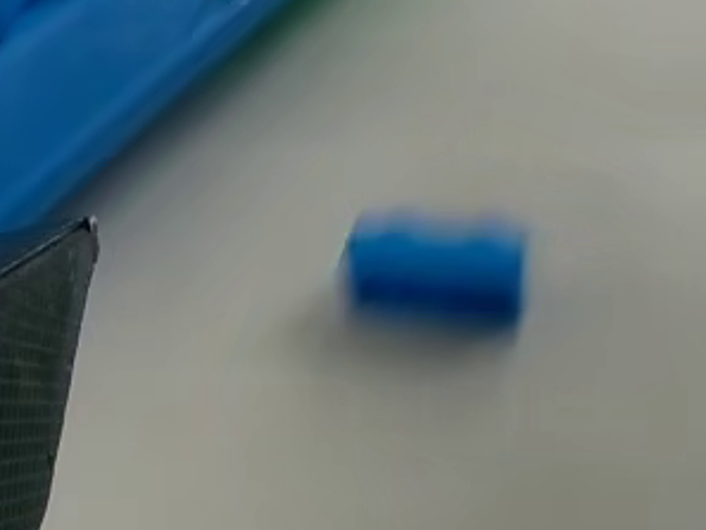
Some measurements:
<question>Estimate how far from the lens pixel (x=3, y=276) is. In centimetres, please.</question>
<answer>7.6 cm</answer>
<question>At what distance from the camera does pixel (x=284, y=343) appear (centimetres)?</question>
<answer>18.0 cm</answer>
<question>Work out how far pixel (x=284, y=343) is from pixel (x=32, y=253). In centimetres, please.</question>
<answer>9.9 cm</answer>
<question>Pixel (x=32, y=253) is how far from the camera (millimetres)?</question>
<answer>84 mm</answer>
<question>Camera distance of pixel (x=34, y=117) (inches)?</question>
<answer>7.1 in</answer>
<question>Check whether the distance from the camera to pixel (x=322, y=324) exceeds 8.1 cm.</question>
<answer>yes</answer>
